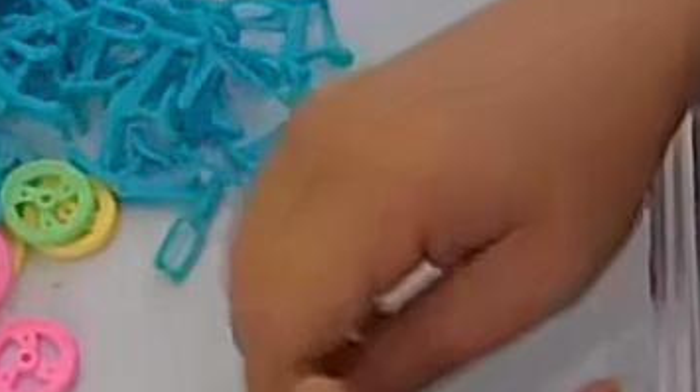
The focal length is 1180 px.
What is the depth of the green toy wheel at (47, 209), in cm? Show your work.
Edge pixels: (0, 199), (95, 199)
Physical size ≈ 3.1 cm
Size in the image = 95 − 0 = 95 px
Depth = focal length × physical size ÷ size in the image = 1180 × 3.1 ÷ 95 = 38.5 cm
